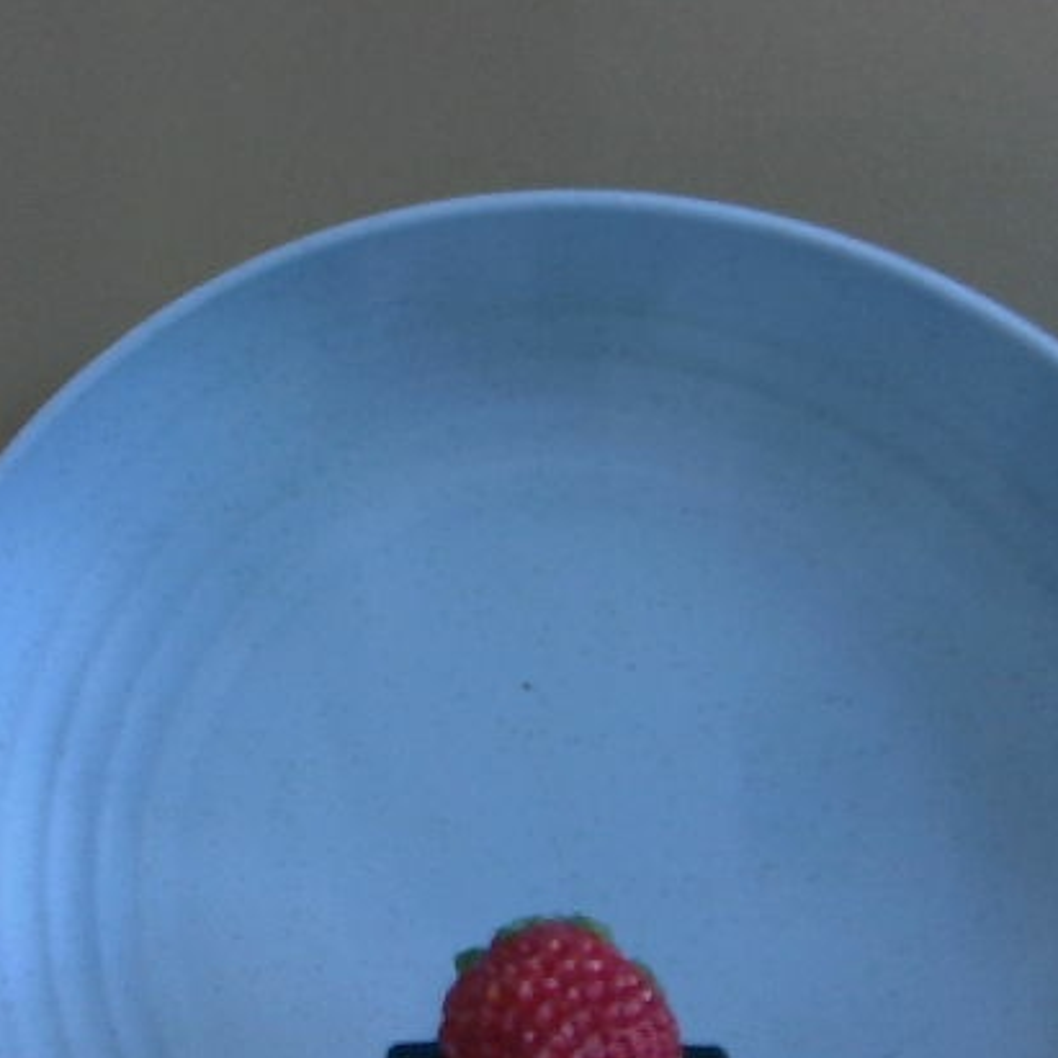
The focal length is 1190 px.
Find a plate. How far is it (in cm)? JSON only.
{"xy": [660, 567], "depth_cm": 19.0}
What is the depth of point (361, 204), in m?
0.203
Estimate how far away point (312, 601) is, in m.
0.202
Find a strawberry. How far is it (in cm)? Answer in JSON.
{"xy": [544, 1007], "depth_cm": 11.9}
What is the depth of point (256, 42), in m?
0.208
